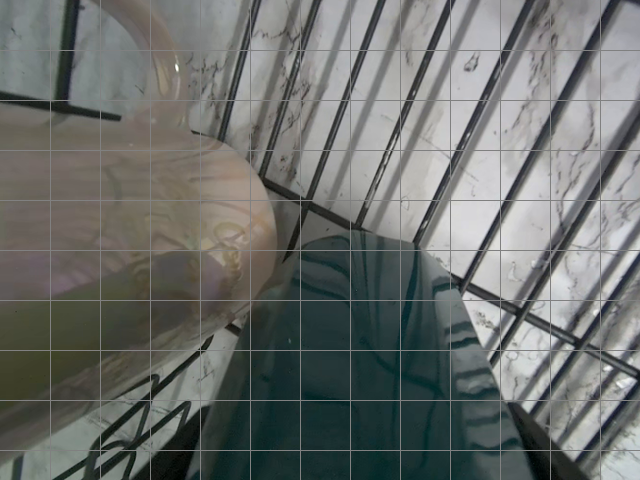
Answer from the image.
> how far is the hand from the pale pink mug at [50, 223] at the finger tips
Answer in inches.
3.4 inches.
